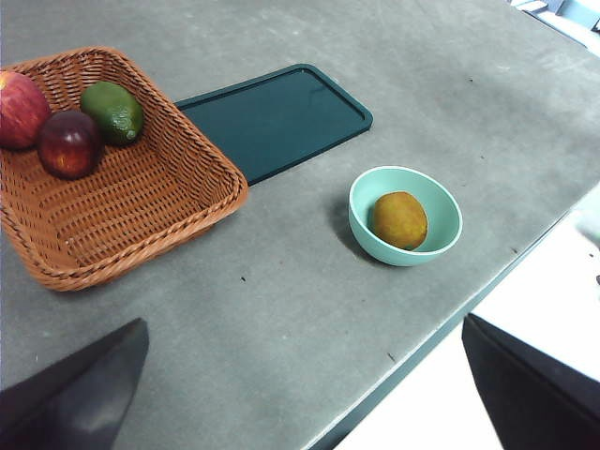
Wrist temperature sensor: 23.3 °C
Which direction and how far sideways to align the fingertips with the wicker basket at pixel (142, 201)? 174 mm left
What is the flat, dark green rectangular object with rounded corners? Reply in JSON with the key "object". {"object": "tray"}
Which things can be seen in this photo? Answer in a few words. Basket, fruit, bowl, dark tray, gripper fingers
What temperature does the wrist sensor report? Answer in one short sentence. The wrist sensor reports 23.3 °C.
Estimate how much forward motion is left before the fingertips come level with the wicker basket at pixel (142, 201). Roughly 322 mm
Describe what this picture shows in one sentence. A gripper is held above a grey table with a brown woven basket of fruit, a dark green tray and a light green bowl holding a brownish-orange round item.
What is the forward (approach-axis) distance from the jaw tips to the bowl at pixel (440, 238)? Roughly 320 mm
